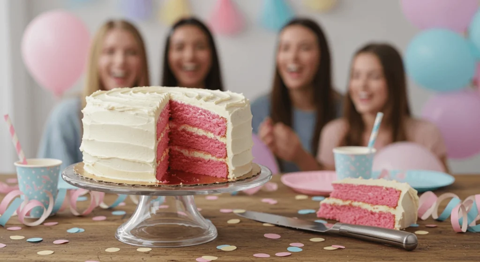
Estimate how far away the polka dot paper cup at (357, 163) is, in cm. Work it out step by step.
Endpoints: (332, 151), (376, 151)
Actual span: about 16.9 cm
Span in the image = 376 - 332 = 44 px
Focal length: about 550 px
Distance = focal length * actual span / span in the image = 550 * 16.9 / 44 = 211.2 cm
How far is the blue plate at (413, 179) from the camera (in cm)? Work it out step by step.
Endpoints: (373, 178), (454, 178)
Actual span: about 35.1 cm
Span in the image = 454 - 373 = 81 px
Distance = focal length * actual span / span in the image = 550 * 35.1 / 81 = 238.3 cm
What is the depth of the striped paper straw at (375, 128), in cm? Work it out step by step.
Endpoints: (381, 111), (369, 148)
Actual span: about 15.0 cm
Span in the image = sqrt((381 - 369)^2 + (148 - 111)^2) = 39 px
Distance = focal length * actual span / span in the image = 550 * 15.0 / 39 = 211.5 cm
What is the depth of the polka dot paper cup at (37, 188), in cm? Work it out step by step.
Endpoints: (36, 158), (36, 218)
Actual span: about 19.5 cm
Span in the image = 218 - 158 = 60 px
Distance = focal length * actual span / span in the image = 550 * 19.5 / 60 = 178.8 cm
